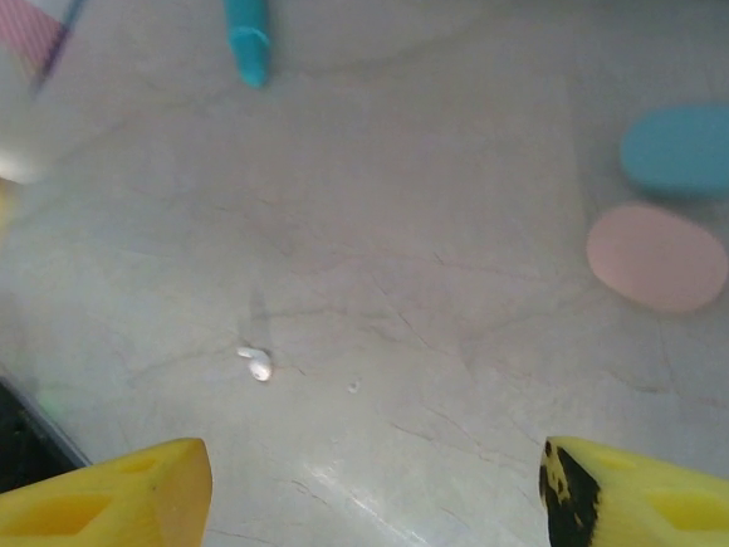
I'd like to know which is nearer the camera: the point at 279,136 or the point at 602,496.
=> Closer: the point at 602,496
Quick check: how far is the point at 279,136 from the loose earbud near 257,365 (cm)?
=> About 17.2 centimeters apart.
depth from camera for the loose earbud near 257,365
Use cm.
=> Its depth is about 33.3 centimeters.
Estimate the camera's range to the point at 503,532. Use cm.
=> About 24.6 centimeters.
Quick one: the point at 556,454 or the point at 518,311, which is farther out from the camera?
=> Farther: the point at 518,311
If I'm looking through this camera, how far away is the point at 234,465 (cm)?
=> The camera is 32.9 centimeters from the point at 234,465.
